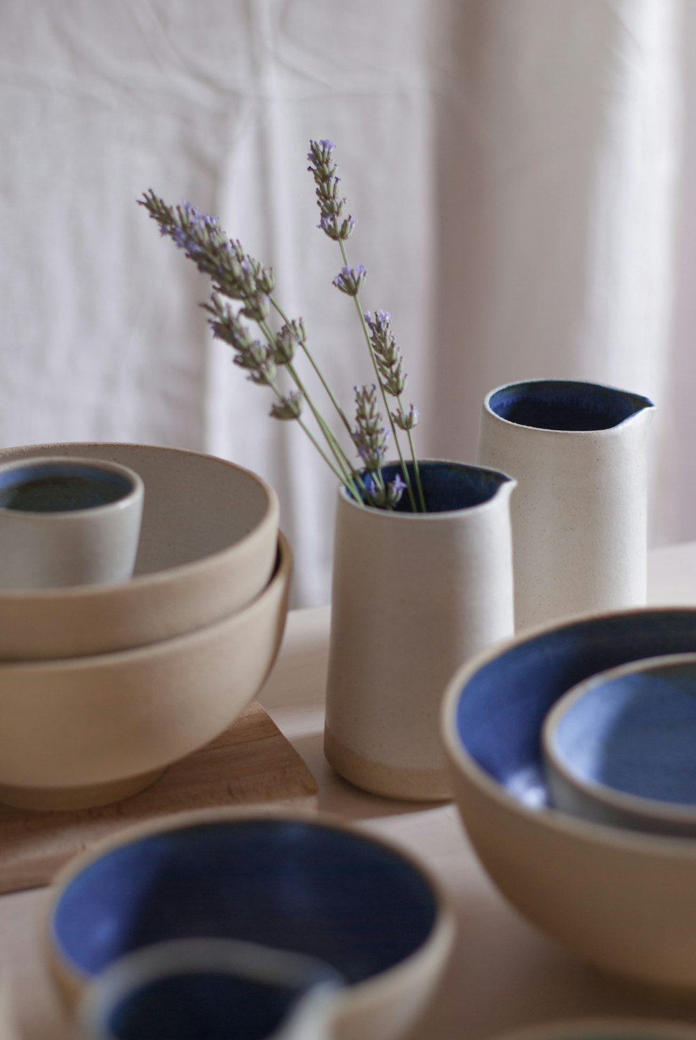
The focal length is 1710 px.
Next: overall length of the small ceramic pitcher at 412,623. Use a full sentence.
Answer:
The span of the small ceramic pitcher at 412,623 along its longest direction is 15.1 centimeters.
In the real world, how wide is the small ceramic pitcher at 412,623? Use a full sentence.
Answer:
The physical width of the small ceramic pitcher at 412,623 comes out to 8.0 centimeters.
Tell me how far into the scene the small ceramic pitcher at 412,623 sits, measured from the camera. Use a full sentence.
Answer:
The distance between the lens and the small ceramic pitcher at 412,623 is 76.0 centimeters.
